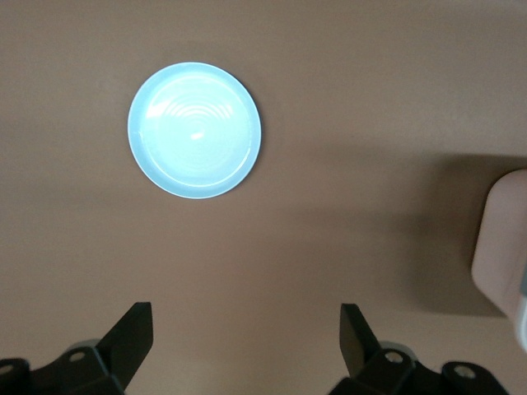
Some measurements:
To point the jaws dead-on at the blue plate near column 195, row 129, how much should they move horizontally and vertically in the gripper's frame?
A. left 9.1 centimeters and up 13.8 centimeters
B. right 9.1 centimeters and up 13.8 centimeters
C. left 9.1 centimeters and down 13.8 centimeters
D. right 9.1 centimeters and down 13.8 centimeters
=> A
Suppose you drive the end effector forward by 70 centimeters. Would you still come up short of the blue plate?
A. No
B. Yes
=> A
